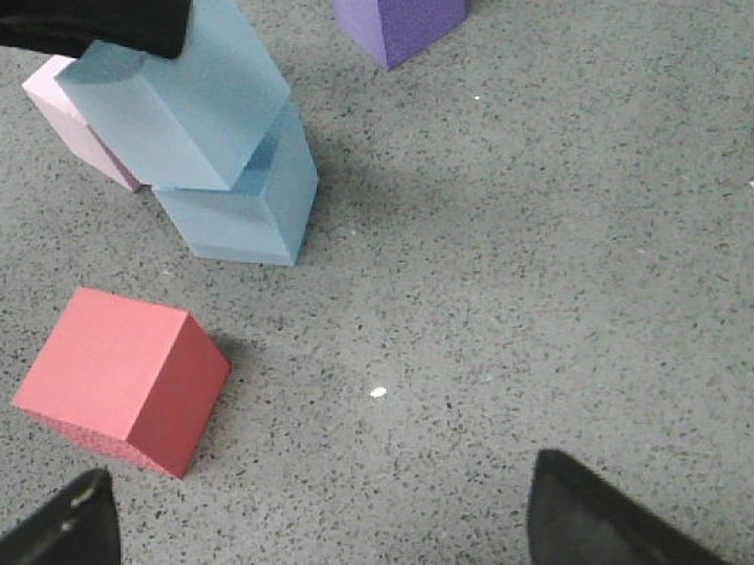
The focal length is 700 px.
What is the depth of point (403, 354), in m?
0.34
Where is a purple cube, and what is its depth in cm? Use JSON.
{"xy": [392, 26], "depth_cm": 41.1}
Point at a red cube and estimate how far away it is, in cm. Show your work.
Pixel: (127, 376)
Endpoints: (48, 341), (209, 412)
Span in pixels = sqrt((209 - 48)**2 + (412 - 341)**2) = 176 px
True span ~ 8.1 cm
Distance from the camera = focal length * true span / span in pixels = 700 * 8.1 / 176 = 32.2 cm
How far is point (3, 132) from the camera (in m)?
0.48
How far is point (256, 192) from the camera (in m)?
0.33
